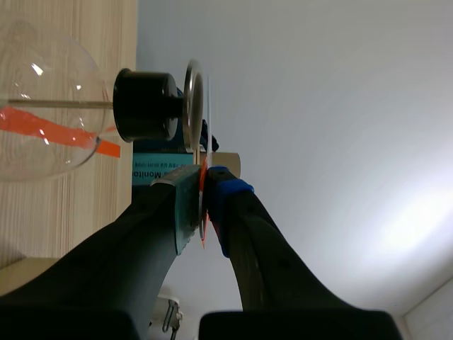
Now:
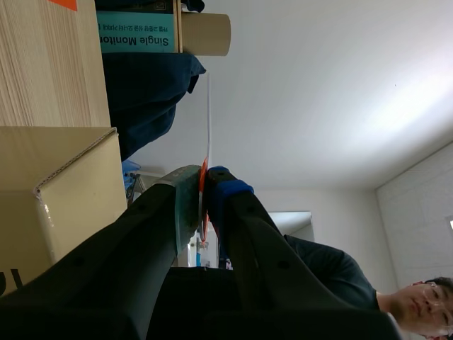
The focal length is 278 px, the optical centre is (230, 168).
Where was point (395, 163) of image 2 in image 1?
[419, 284]
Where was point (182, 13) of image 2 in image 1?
[201, 152]
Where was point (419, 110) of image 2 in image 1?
[429, 227]
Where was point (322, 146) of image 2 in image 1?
[336, 265]
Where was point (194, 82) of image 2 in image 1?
hidden
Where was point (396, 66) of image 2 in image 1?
[395, 187]
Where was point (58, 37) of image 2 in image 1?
[103, 179]
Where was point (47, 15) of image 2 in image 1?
[98, 165]
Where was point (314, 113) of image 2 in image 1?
[324, 231]
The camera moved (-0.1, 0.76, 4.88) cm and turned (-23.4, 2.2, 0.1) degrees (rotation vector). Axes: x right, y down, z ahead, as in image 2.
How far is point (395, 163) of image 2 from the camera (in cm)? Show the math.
Same point in image 1: (419, 284)
Lens distortion: small
Without the rotation = (419, 284) rotated by (23.4, -2.2, -0.1) degrees = (390, 163)
Shift in x = 390 − 395 = -5 px, too small to triangulate
Depth ≈ 207.2 cm
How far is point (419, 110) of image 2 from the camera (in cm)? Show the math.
Same point in image 1: (429, 227)
Lens distortion: small
Without the rotation = (429, 227) rotated by (23.4, -2.2, -0.1) degrees = (413, 111)
Shift in x = 413 − 419 = -6 px, too small to triangulate
Depth ≈ 147.3 cm
